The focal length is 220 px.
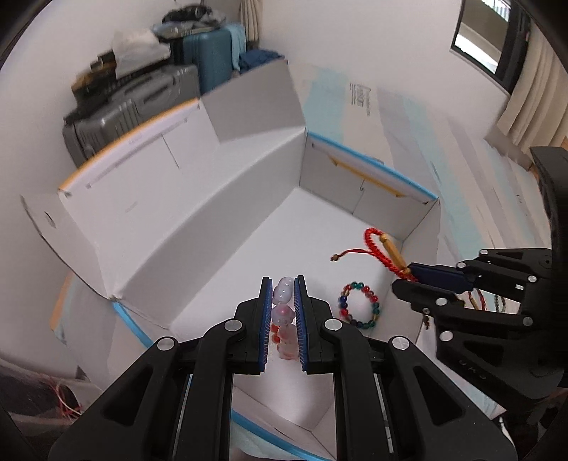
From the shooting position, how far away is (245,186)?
25.1cm

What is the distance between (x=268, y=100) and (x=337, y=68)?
0.87 meters

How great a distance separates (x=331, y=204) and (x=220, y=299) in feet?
0.80

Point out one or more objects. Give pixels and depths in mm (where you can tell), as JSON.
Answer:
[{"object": "open white box", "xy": [220, 227], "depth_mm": 247}, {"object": "multicoloured bead bracelet", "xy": [359, 304]}]

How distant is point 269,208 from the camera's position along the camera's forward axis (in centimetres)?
34.3

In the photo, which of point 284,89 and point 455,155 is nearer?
point 284,89

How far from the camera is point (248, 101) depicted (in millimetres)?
329

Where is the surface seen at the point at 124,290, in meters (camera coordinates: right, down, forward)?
(-0.135, 0.049, 0.146)

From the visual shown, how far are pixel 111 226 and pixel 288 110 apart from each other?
353 millimetres

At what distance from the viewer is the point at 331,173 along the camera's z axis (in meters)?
0.34

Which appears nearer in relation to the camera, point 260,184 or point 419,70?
point 260,184

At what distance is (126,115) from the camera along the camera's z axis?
1.185 ft

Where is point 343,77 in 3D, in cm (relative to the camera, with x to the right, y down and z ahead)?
(29.0, -74.1, 81.2)

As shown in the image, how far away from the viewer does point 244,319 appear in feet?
0.28

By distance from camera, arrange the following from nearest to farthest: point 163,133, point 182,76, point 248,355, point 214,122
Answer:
point 248,355, point 163,133, point 214,122, point 182,76

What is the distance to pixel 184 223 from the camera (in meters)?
0.19

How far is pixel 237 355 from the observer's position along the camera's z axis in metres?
0.07

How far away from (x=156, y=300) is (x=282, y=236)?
202 mm
